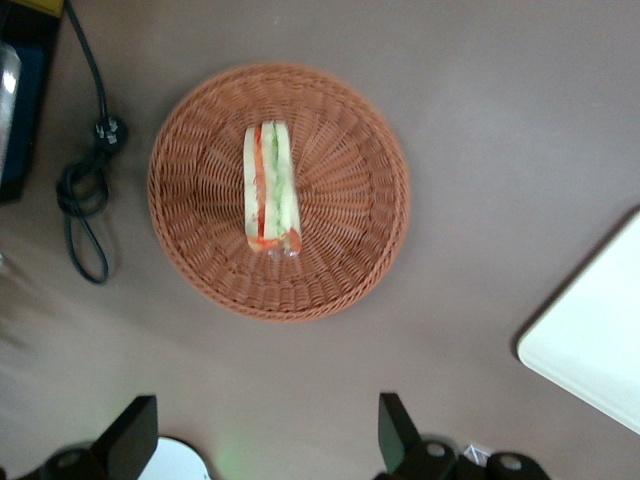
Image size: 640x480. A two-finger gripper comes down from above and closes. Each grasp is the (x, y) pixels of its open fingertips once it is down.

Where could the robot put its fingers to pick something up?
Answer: [[60, 174], [116, 194]]

